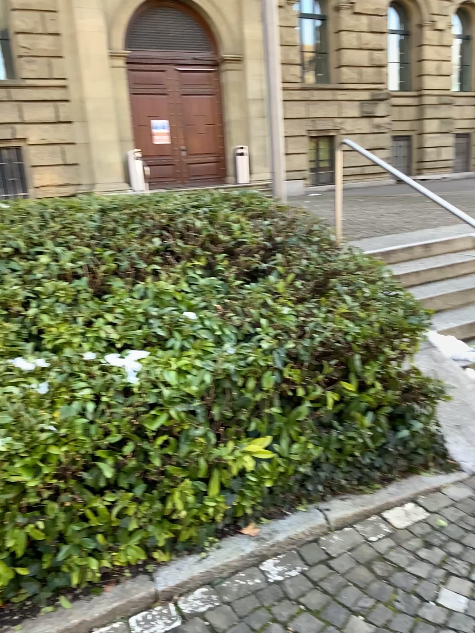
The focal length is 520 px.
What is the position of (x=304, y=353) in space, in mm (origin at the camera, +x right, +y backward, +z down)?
(319, -2459, 207)

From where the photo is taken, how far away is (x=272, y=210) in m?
3.62

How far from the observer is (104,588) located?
81.7 inches

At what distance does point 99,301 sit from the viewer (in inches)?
97.6

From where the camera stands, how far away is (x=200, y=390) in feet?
7.42

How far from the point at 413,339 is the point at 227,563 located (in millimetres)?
1402

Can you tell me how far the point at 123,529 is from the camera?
2.12 m

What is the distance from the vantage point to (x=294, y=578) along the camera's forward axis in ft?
7.07

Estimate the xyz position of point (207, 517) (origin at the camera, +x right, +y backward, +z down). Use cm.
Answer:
(-13, -231, 91)

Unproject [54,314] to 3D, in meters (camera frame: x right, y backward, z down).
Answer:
(-0.82, -2.36, 0.02)

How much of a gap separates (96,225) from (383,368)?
1.78 metres

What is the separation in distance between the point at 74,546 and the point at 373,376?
1.52 m

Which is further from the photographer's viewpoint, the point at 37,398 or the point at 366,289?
the point at 366,289

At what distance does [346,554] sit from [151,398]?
1.08 metres

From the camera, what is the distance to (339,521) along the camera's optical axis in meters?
2.43

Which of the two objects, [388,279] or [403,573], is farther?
[388,279]

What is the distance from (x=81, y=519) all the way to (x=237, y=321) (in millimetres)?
1090

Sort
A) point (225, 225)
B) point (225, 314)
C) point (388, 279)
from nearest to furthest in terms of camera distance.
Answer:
point (225, 314) < point (388, 279) < point (225, 225)

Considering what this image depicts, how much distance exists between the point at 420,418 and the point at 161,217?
6.20 ft

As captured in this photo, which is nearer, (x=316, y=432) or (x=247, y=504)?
(x=247, y=504)

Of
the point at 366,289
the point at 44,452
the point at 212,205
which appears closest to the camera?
the point at 44,452

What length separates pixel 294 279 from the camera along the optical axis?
2904 mm

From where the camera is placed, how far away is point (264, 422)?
7.72 ft
